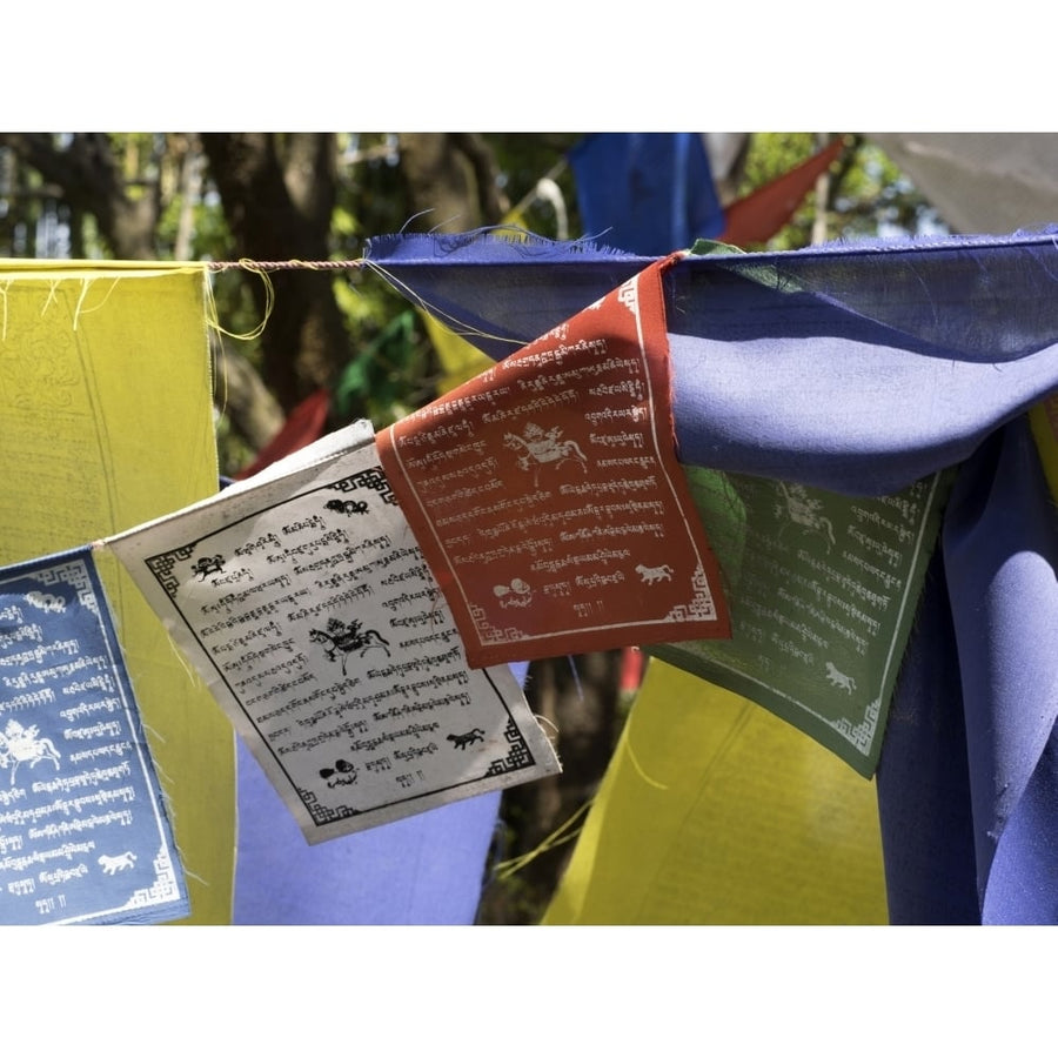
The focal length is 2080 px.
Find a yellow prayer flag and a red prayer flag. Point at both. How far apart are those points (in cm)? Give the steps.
Yellow prayer flag: pixel (722, 821), depth: about 156.3 cm
Red prayer flag: pixel (775, 200), depth: about 252.0 cm
Gap across the image: about 63.6 cm
Depth gap = 252.0 - 156.3 = 95.7 cm
Total distance = sqrt(gap across the image^2 + depth gap^2) = sqrt(63.6^2 + 95.7^2) = 114.9 cm
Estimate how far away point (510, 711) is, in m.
1.294
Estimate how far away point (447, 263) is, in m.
1.234
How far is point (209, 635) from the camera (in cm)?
128.2
